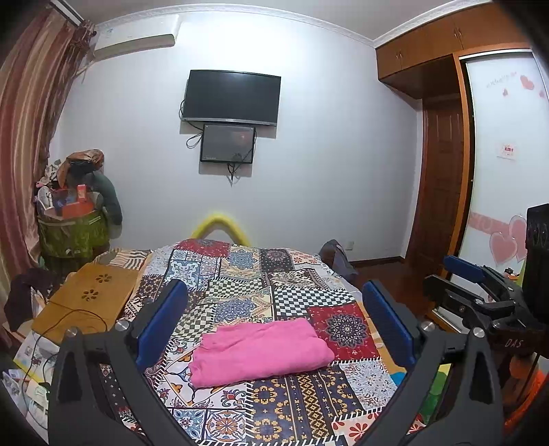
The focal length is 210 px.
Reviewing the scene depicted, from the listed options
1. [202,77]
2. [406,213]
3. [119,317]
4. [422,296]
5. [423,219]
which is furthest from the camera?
[406,213]

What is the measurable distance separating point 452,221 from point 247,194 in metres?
2.03

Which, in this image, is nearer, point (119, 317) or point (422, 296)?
point (119, 317)

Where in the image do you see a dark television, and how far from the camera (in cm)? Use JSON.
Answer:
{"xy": [232, 96], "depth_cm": 138.6}

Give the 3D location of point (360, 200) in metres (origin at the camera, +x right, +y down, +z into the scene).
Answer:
(0.852, -0.219, 1.985)

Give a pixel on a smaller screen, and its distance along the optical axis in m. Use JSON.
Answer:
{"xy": [228, 143], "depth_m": 1.475}

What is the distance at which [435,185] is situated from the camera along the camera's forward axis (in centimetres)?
179.6

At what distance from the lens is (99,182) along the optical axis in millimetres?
1162

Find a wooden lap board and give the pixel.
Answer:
(86, 302)

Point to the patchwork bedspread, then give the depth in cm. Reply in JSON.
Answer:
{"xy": [299, 274], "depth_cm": 84.1}

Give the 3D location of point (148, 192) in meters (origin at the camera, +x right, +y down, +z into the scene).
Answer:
(-1.039, -0.242, 1.477)

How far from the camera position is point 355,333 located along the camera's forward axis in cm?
45.9

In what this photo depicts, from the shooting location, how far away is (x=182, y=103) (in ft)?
4.49

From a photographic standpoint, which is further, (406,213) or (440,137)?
(406,213)

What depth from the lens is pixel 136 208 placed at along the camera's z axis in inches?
58.09

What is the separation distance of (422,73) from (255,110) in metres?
1.66

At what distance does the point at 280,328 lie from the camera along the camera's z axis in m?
0.44

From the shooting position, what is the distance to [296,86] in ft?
5.09

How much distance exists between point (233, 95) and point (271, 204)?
951 millimetres

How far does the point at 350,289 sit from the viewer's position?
80.8 cm

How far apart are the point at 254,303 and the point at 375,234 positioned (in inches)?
77.56
